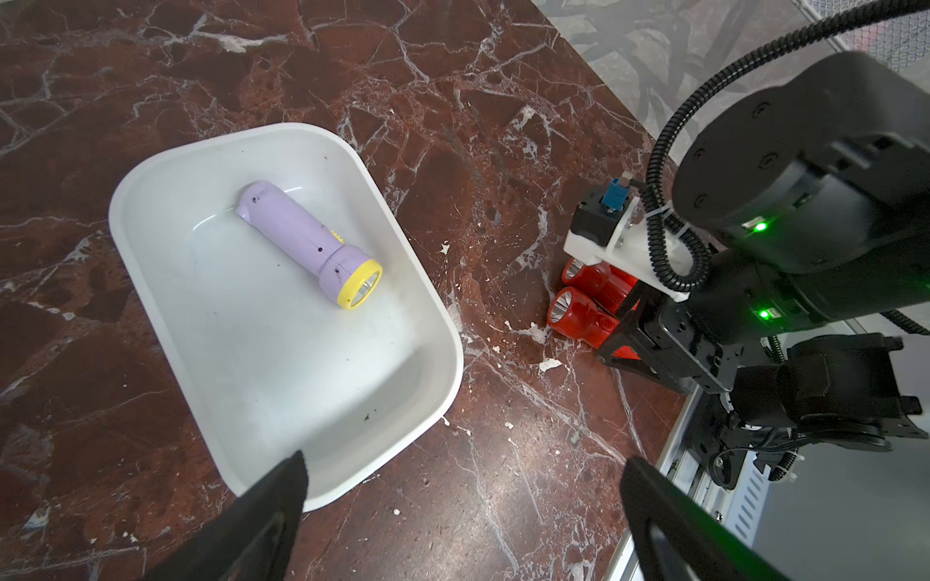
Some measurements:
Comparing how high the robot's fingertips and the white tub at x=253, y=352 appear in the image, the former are lower.
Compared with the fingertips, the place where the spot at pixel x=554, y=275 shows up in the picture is higher.
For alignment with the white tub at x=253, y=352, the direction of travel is left.
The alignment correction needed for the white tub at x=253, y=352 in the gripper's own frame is 16.7 cm to the left and 7.1 cm down.
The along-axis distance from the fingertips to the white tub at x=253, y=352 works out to 14.8 cm.
